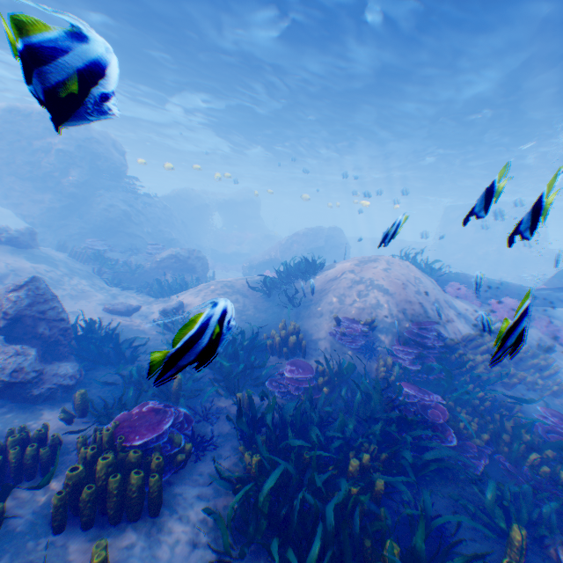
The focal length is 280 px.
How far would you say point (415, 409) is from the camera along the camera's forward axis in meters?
6.06

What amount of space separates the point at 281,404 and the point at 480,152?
83.9 feet

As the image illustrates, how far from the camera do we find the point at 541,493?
4.54 metres

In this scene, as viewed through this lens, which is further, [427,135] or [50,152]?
[427,135]

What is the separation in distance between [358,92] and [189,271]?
558 inches

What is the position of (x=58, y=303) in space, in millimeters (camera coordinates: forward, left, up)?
(6855, 5431, -546)

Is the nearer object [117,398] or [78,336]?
[117,398]

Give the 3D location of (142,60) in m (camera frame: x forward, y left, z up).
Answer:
(15.65, 7.75, 12.30)

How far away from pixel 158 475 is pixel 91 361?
471 cm

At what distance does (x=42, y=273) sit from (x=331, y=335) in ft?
36.6

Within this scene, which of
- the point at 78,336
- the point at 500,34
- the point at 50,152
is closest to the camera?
the point at 78,336

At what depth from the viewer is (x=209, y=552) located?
11.3 ft

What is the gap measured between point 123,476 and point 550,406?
1032cm

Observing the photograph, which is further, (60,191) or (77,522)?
(60,191)

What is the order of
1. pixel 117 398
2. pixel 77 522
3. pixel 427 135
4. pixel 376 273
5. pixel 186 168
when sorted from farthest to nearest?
pixel 186 168 → pixel 427 135 → pixel 376 273 → pixel 117 398 → pixel 77 522

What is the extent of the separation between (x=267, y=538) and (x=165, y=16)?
17.7 metres

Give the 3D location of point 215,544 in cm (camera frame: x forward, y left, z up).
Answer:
(353, 82, -331)

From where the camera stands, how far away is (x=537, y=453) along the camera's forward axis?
18.0ft

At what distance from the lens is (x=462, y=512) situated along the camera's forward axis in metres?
4.47

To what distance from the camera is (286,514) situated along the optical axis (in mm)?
3932

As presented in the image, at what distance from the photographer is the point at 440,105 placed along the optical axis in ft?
52.9

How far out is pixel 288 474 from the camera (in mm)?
4355

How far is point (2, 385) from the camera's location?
5012 millimetres
